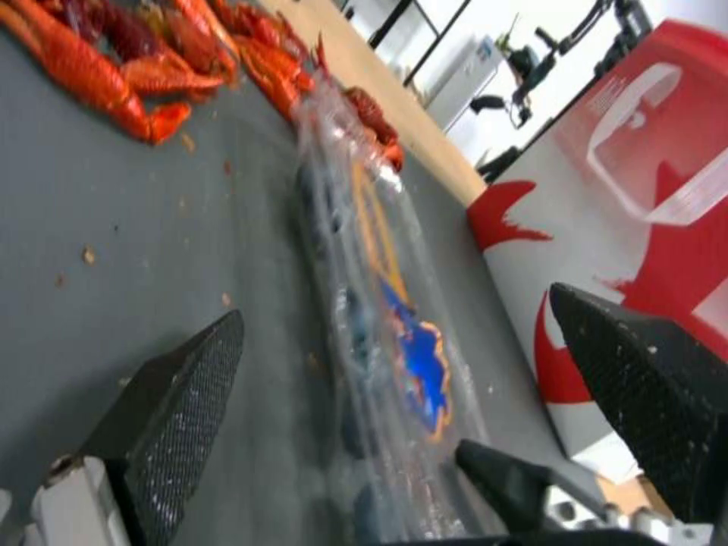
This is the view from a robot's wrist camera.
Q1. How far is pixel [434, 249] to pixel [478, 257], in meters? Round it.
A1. That's roughly 0.13 meters.

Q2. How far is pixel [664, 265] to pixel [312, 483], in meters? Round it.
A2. That's roughly 0.37 meters.

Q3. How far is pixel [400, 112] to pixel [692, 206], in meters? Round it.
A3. That's roughly 0.34 meters.

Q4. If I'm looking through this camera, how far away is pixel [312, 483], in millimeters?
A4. I'd say 141 millimeters.

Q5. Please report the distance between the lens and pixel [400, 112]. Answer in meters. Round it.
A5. It's 0.52 meters away.

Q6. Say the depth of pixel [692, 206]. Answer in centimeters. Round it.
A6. Close to 34 centimeters.

